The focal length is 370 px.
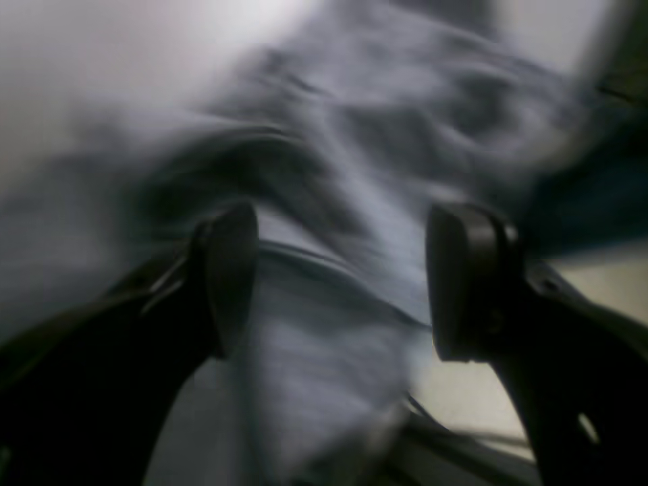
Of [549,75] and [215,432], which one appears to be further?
[549,75]

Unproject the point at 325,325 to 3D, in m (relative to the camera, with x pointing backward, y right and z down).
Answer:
(-0.204, 0.001, 0.045)

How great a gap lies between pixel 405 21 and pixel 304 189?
193mm

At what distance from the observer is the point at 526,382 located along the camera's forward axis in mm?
74

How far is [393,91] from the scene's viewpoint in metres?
0.256

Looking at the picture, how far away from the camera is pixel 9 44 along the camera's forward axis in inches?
7.66

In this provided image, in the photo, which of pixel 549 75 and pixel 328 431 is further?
pixel 549 75

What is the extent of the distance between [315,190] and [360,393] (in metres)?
0.116

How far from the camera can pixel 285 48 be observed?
0.816ft

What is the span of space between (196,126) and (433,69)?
187mm

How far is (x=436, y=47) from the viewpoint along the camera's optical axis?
0.283m

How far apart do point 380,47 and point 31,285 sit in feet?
0.847

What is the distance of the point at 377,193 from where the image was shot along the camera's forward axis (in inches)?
8.94

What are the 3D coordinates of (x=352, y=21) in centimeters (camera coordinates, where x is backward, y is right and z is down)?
(-28.2, 2.3, -17.1)

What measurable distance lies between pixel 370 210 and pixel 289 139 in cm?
6.3

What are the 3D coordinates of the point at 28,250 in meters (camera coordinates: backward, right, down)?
(-0.166, -0.126, 0.003)

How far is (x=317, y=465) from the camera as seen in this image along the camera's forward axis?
0.626 feet

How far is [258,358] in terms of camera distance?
19.1 centimetres

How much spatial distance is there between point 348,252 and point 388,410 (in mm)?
95

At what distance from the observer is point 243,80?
0.232 metres
